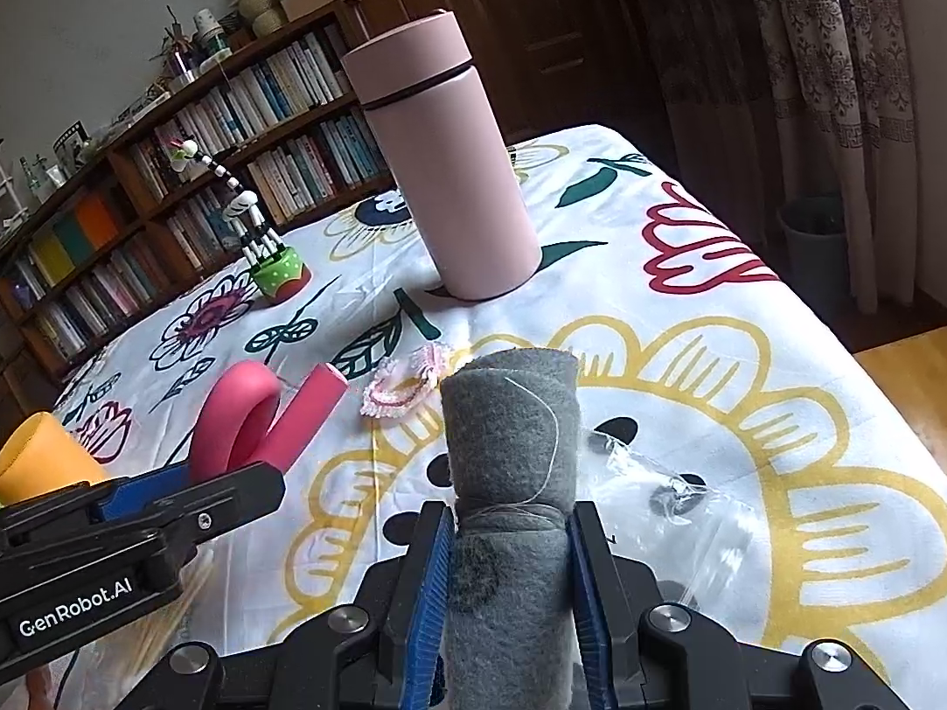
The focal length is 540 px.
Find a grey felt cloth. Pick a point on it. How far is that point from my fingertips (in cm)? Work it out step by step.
Where the fingertips would meet: pixel (518, 525), depth ≈ 12.9 cm
Grey felt cloth: pixel (511, 406), depth ≈ 11.4 cm
Forward = object depth − fingertip depth = 11.4 − 12.9 = -1.5 cm
Right of the fingertips ≈ -0.2 cm
Down from the fingertips ≈ -3.0 cm
Distance = √(forward² + right² + down²) = √((-1.5)² + (-0.2)² + (-3.0)²) = 3.4 cm
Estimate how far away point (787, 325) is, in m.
0.210
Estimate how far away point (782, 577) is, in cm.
13.6
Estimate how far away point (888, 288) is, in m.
1.021
